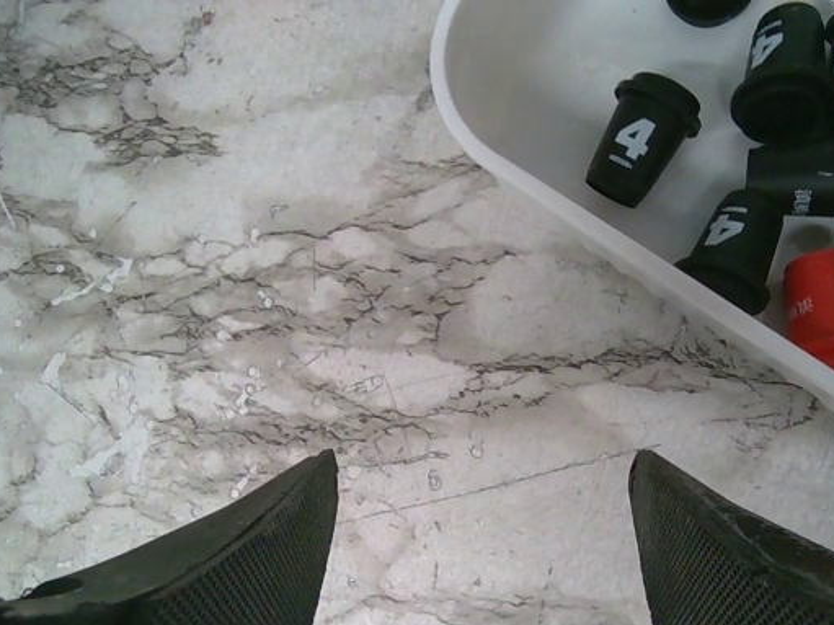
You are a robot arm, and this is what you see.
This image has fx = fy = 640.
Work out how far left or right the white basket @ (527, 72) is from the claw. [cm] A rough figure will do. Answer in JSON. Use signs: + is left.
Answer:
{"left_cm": -2}
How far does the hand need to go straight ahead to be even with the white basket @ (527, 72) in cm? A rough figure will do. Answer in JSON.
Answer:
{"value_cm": 20}
